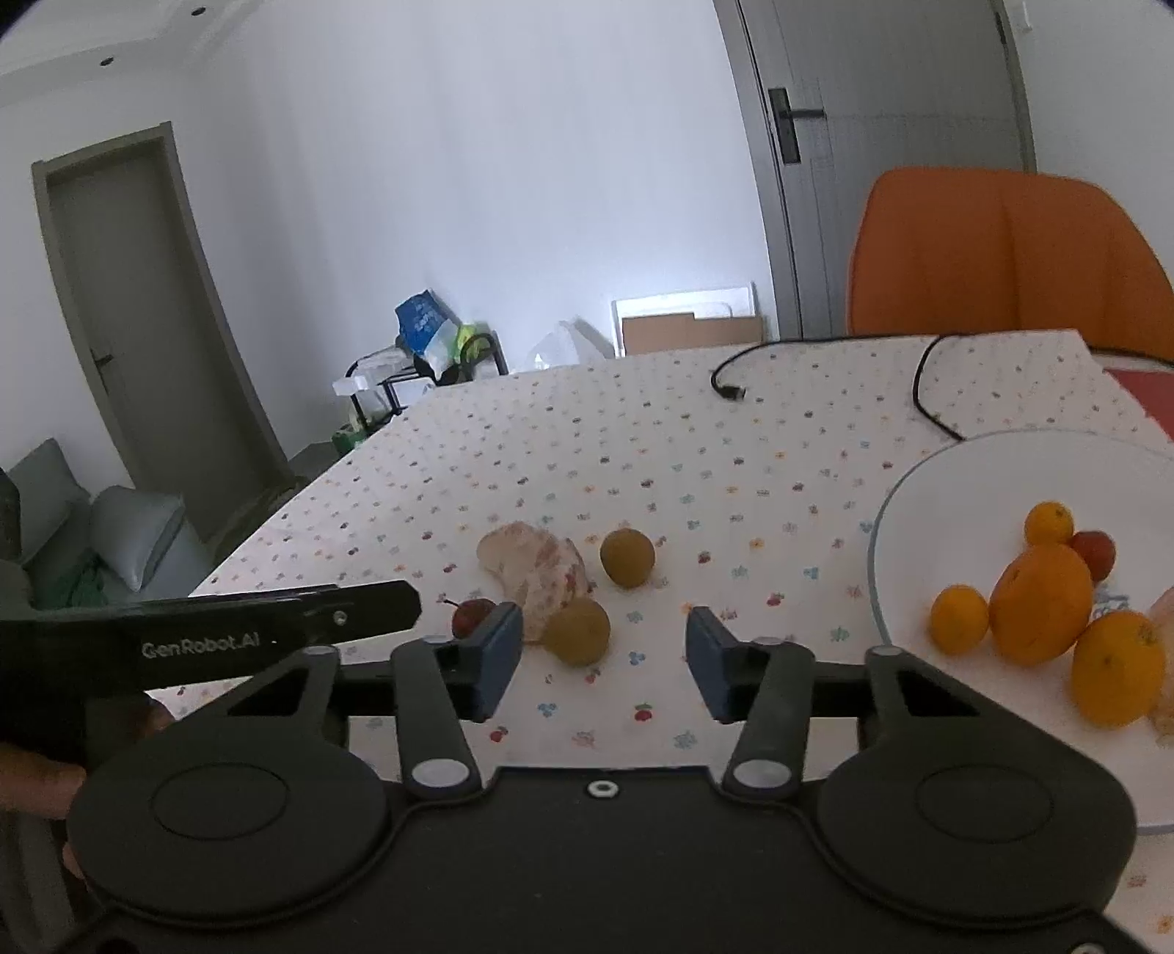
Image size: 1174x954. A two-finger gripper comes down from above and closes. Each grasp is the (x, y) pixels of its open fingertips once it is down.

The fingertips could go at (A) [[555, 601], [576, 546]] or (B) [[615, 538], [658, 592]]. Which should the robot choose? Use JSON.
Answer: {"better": "B", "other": "misses"}

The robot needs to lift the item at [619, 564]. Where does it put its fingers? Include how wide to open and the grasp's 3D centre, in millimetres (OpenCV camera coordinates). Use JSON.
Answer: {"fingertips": [[638, 611], [652, 527]], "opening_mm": 59, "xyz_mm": [20, 37, 254]}

